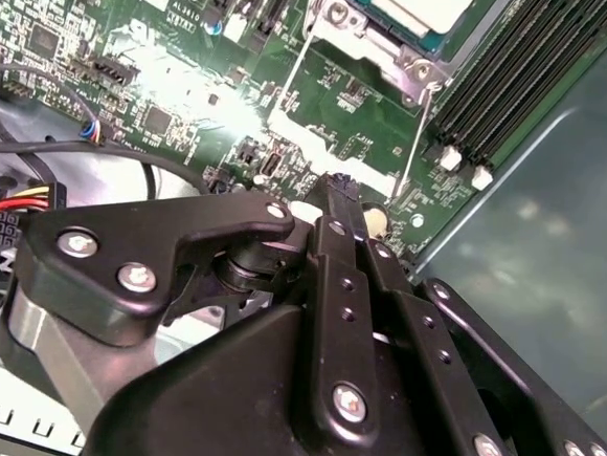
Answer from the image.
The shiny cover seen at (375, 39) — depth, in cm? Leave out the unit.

18.0

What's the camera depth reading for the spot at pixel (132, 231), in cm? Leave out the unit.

8.1

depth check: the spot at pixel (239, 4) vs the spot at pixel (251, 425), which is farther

spot at pixel (239, 4)

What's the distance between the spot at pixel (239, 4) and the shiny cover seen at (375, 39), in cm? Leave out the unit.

6.0

